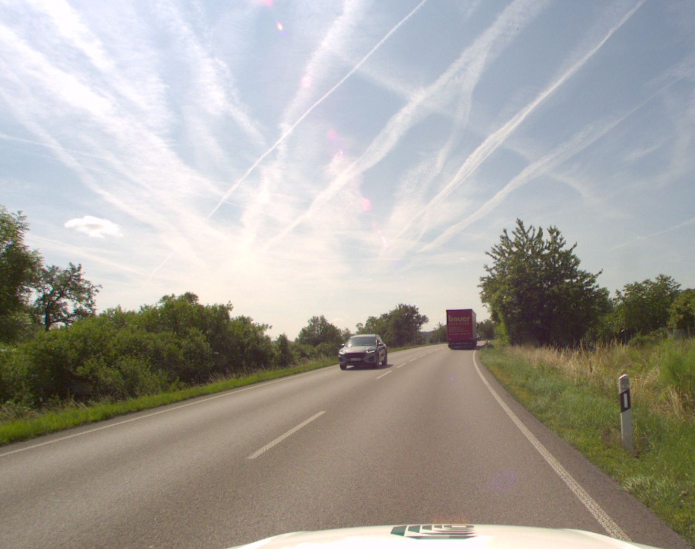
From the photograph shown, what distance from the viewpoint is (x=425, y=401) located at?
36.9 feet

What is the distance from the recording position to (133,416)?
36.7 feet

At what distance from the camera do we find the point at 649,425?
636 centimetres

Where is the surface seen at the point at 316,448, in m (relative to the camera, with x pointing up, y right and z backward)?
(-2.32, -0.38, -6.79)

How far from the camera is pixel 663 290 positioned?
1961 inches

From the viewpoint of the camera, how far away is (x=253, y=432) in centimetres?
819

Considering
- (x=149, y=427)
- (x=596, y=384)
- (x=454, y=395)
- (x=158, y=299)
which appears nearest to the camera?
(x=149, y=427)

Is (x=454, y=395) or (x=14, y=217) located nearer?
(x=454, y=395)

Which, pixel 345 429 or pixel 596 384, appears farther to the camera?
pixel 596 384

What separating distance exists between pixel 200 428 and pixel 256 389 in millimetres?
6840

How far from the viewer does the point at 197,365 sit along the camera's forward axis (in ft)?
83.2

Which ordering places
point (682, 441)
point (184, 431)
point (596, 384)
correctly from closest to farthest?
point (682, 441) → point (184, 431) → point (596, 384)

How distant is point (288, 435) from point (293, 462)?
5.96ft

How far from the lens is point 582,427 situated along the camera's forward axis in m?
6.92

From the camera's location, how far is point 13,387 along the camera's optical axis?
24.1m

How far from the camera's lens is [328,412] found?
33.4 feet

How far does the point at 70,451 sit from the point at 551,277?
100ft

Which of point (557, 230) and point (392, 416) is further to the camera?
point (557, 230)

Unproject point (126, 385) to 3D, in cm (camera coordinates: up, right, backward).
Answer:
(-473, -907, -2277)

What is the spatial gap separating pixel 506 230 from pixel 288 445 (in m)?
32.5

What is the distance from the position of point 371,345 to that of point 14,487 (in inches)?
798

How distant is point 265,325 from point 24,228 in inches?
601

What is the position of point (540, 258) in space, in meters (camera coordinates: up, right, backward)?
(1.14, 13.48, -33.76)
